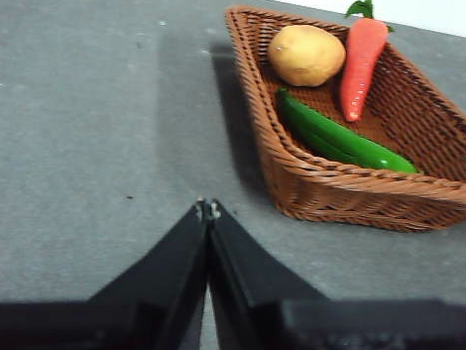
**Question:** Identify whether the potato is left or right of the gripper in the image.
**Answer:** right

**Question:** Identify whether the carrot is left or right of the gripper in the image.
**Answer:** right

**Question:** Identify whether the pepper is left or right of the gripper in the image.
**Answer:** right

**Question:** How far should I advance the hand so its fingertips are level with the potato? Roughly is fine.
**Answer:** about 0.33 m

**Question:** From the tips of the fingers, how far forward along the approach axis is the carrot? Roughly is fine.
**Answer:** about 0.35 m

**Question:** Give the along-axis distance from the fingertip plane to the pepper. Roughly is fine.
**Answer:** about 0.22 m

